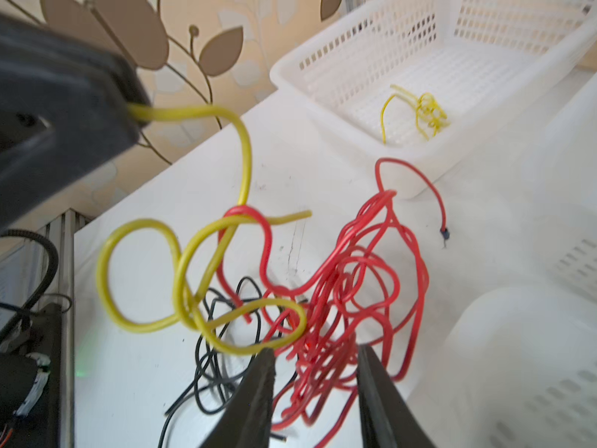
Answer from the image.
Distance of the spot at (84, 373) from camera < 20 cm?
No

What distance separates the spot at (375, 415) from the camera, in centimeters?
6.3 cm

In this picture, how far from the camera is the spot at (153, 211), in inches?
17.0 in

